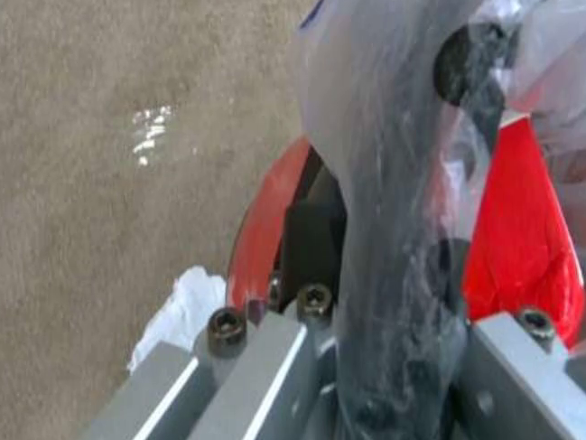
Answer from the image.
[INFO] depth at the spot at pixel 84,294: 0.411 meters
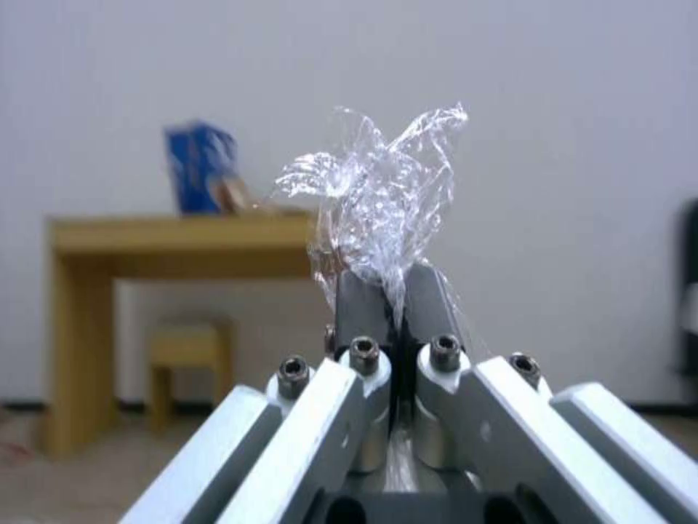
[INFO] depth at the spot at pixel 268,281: 1.993 meters
